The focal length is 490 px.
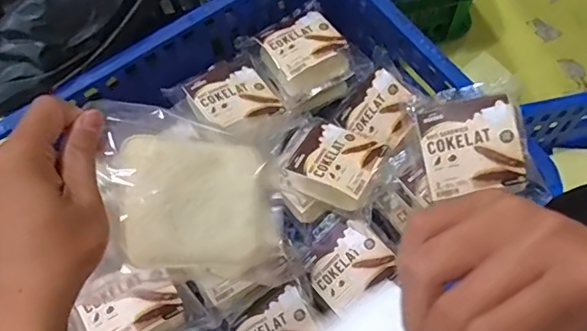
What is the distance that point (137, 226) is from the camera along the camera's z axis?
12.38 inches

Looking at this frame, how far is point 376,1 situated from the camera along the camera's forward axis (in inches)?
22.42

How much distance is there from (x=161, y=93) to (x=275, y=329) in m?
0.306

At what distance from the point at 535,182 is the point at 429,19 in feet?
1.416

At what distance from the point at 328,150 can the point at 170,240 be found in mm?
271

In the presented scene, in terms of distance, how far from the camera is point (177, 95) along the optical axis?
0.608 metres

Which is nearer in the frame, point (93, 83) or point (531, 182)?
point (531, 182)

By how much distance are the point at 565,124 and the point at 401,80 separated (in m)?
0.276

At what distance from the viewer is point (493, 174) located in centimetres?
45.3

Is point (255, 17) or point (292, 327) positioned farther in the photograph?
point (255, 17)

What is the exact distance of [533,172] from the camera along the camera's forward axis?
458 mm

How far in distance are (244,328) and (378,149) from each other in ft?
0.815

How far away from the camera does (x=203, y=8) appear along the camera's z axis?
0.584 m

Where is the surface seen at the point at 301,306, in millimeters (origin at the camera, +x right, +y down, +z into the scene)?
(9, 149, 511)

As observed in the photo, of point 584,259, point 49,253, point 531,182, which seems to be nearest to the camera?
point 584,259

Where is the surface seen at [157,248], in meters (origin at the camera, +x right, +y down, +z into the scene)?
(-0.087, 0.054, 0.320)

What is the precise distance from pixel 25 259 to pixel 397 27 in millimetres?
444

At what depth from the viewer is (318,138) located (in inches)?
22.50

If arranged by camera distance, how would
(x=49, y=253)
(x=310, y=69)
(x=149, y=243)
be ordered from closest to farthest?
1. (x=49, y=253)
2. (x=149, y=243)
3. (x=310, y=69)

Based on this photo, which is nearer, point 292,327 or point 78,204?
point 78,204

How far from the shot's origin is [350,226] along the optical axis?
548 millimetres

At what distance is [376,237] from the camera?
53.5cm

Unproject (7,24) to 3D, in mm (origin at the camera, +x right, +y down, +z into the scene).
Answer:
(-285, -140, 520)
